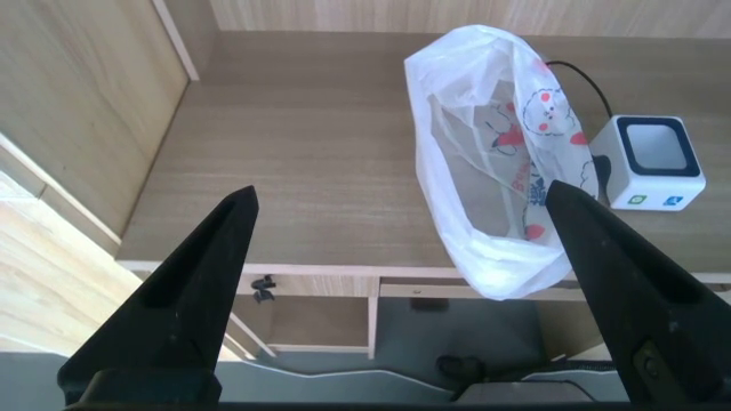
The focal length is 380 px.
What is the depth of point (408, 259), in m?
0.456
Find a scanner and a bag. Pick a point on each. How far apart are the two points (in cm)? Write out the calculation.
Scanner: pixel (652, 160), depth ~ 47.0 cm
Bag: pixel (491, 171), depth ~ 52.7 cm
Gap in the image plane ~ 18.4 cm
Depth gap = 52.7 - 47.0 = 5.7 cm
Straight-line distance = sqrt(gap in the image plane**2 + depth gap**2) = sqrt(18.4**2 + 5.7**2) = 19.3 cm
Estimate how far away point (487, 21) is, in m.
0.687
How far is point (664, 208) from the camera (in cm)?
48.9
